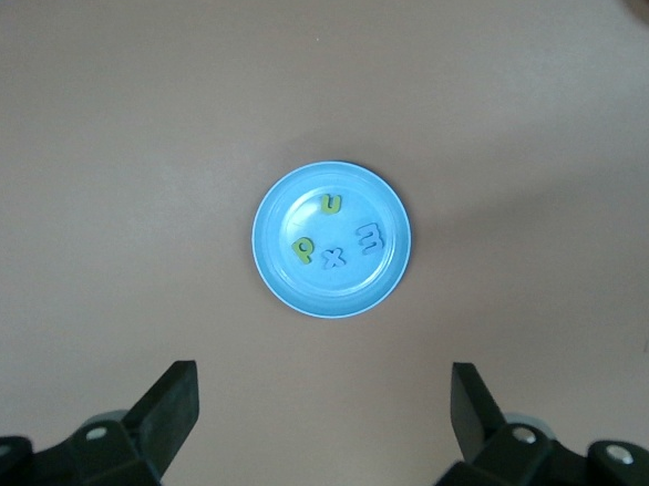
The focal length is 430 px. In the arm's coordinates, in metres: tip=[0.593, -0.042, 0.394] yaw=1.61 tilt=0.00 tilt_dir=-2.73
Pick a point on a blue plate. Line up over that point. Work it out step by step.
Blue plate: at (331, 236)
Going straight down, the gripper lands at: (344, 247)
Gap right in the picture ≈ -0.016 m
Gap up in the picture ≈ 0.014 m
Picture right, in the arm's axes = (cos(yaw), sin(yaw)) = (cos(1.61), sin(1.61)) = (-0.039, 0.999)
Picture up, in the arm's axes = (-sin(yaw), cos(yaw)) = (-0.999, -0.039)
Move = gap right × picture right + gap up × picture up = -0.016 × (-0.039, 0.999) + 0.014 × (-0.999, -0.039) = (-0.013, -0.017) m
New position = tip + move = (0.593, -0.042) + (-0.013, -0.017) = (0.580, -0.059) m
Length of the move = √((-0.013)² + (-0.017)²) = 0.021 m
Lined up to begin with (within 0.02 m)? 0.021 ≥ 0.02, so no
